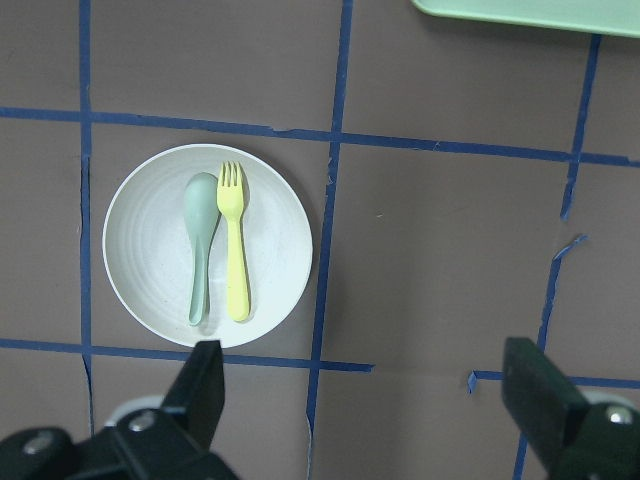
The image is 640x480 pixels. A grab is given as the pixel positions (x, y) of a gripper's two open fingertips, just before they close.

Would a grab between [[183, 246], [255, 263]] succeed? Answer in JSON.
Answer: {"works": true}

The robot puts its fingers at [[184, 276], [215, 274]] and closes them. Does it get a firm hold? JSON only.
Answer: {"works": true}

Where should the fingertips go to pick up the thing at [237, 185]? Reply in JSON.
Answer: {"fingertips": [[176, 244], [261, 247]]}

